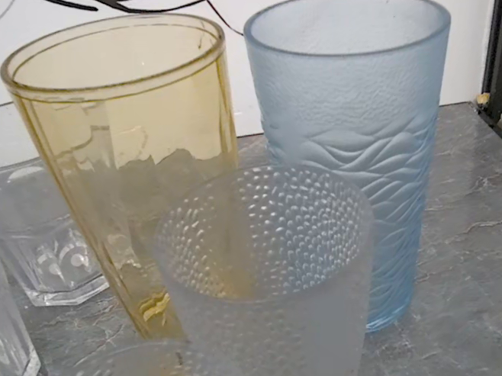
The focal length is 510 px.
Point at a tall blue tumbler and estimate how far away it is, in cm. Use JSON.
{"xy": [377, 91], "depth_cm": 18.9}
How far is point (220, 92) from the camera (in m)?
0.20
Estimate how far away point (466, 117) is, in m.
0.45
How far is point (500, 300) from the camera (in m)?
0.28
